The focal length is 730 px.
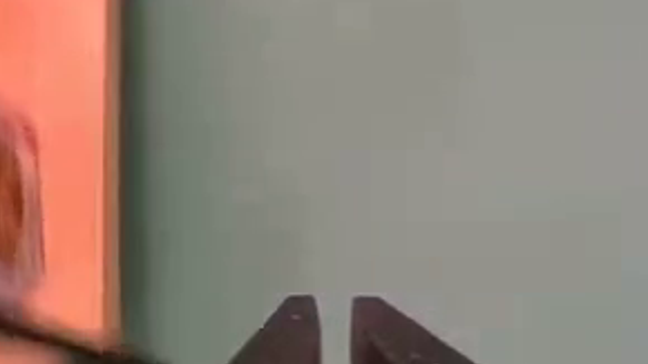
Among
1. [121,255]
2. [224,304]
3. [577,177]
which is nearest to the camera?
[577,177]

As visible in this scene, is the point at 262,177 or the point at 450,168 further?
the point at 262,177

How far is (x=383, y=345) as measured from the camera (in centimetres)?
8.8

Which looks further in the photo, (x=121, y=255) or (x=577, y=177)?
(x=121, y=255)

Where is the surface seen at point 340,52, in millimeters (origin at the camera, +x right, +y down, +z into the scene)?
(6, -55, 313)

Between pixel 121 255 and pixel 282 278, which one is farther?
pixel 121 255

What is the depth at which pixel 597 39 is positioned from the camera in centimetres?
27.9

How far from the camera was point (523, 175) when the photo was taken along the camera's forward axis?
266 millimetres

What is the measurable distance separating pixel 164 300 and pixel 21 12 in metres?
0.15

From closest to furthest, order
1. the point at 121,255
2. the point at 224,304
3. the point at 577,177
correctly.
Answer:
the point at 577,177 → the point at 224,304 → the point at 121,255

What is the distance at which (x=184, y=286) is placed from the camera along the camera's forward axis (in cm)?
29.0

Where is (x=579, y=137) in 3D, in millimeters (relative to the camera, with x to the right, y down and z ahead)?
(91, -16, 266)

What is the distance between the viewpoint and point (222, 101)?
0.32 m

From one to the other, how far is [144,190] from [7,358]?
9.5cm

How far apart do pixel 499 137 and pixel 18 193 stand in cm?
18.4

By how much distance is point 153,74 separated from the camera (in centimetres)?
34.0

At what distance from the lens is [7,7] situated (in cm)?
32.8

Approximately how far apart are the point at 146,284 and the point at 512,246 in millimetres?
146

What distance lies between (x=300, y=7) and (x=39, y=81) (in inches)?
4.70

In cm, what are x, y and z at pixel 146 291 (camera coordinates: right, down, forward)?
(-7.4, 4.5, 29.4)

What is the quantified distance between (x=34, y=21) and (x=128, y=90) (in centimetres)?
5.2

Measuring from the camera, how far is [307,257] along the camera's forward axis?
0.915 feet

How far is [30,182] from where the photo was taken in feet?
0.91
